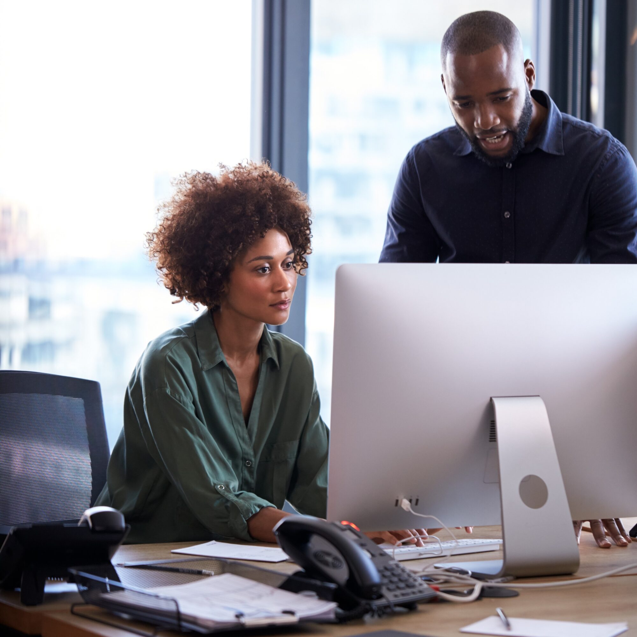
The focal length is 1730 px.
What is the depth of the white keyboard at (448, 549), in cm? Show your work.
Opposite edges: (385, 552), (501, 543)
Actual span across the line of sight ≈ 20.3 cm
Span in pixels = √((501 - 385)² + (552 - 543)²) = 116 px
Distance = focal length · actual span / span in pixels = 1730 · 20.3 / 116 = 302.8 cm
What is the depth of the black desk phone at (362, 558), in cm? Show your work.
Opposite edges: (285, 517), (398, 605)
Actual span across the line of sight ≈ 21.9 cm
Span in pixels = √((398 - 285)² + (605 - 517)²) = 143 px
Distance = focal length · actual span / span in pixels = 1730 · 21.9 / 143 = 264.9 cm
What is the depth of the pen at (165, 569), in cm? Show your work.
Opposite edges: (118, 564), (214, 574)
Actual span across the line of sight ≈ 15.4 cm
Span in pixels = √((214 - 118)² + (574 - 564)²) = 97 px
Distance = focal length · actual span / span in pixels = 1730 · 15.4 / 97 = 274.7 cm
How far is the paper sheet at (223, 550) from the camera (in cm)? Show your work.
Opposite edges: (173, 549), (286, 560)
Actual span across the line of sight ≈ 19.6 cm
Span in pixels = √((286 - 173)² + (560 - 549)²) = 114 px
Distance = focal length · actual span / span in pixels = 1730 · 19.6 / 114 = 297.4 cm
